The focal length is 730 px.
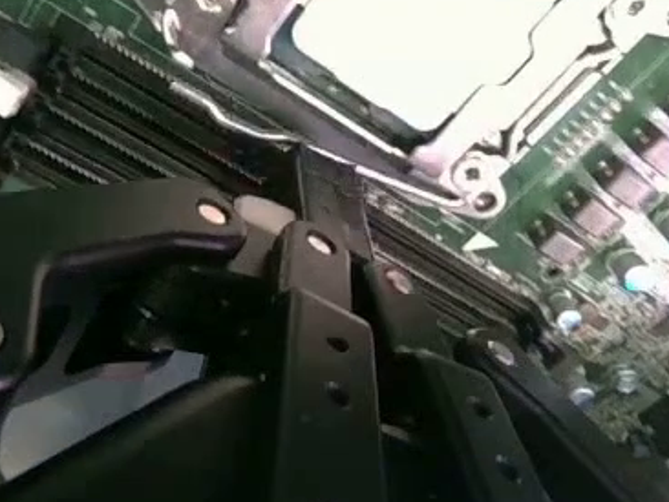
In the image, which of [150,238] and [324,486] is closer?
[324,486]

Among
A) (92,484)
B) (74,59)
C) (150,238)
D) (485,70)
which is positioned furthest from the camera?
(485,70)

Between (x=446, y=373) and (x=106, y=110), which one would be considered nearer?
(x=446, y=373)

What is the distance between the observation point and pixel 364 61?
14.7 cm

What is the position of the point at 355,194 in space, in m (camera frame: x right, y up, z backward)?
(0.004, 0.012, -0.153)

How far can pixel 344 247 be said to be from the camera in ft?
0.42

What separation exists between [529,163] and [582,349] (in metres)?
0.07

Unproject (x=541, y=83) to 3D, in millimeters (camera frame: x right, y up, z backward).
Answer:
(44, 36, -158)

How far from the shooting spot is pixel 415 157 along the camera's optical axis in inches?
6.46

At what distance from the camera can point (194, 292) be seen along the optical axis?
0.11 metres

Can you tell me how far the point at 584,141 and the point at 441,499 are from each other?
11.4 cm

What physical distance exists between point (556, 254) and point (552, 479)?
89 millimetres

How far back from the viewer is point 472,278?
0.19 m

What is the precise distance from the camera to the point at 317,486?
7.1 centimetres

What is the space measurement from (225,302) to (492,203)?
91 millimetres

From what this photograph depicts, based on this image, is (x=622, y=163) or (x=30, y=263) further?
(x=622, y=163)

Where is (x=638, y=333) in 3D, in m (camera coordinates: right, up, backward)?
(0.087, -0.023, -0.217)

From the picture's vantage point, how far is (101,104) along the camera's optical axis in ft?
0.48

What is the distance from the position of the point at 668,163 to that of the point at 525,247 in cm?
3.8

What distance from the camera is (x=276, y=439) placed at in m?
0.07

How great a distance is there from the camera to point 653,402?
23.8cm

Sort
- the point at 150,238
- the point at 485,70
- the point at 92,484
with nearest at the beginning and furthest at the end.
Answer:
the point at 92,484, the point at 150,238, the point at 485,70

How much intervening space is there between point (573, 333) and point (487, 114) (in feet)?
0.27
